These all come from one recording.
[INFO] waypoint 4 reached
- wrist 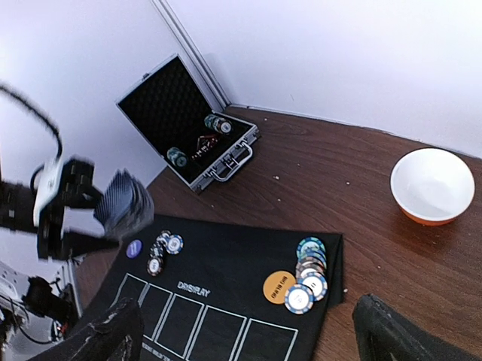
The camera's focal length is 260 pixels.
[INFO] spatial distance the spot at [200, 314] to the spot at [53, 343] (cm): 48
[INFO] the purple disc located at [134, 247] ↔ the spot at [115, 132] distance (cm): 33
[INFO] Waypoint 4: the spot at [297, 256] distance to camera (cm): 35
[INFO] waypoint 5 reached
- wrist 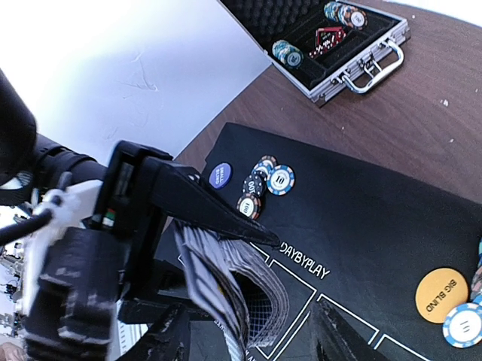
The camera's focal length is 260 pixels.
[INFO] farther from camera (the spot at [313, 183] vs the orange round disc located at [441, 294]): spot at [313, 183]
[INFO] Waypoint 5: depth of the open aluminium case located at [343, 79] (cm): 32
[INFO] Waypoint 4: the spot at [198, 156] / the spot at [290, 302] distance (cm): 43
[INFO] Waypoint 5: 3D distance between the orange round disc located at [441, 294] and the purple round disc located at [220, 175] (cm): 35
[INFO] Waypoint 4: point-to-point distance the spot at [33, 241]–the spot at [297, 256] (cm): 75
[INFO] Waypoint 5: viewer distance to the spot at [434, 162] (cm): 22
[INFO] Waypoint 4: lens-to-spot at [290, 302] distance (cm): 30
